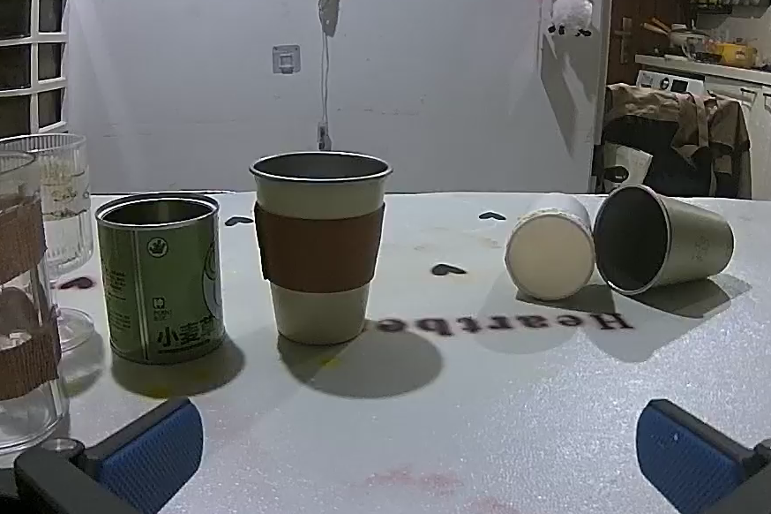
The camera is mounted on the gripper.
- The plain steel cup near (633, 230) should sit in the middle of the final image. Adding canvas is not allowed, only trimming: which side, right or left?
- left
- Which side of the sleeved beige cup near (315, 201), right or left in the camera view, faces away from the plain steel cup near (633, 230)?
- left
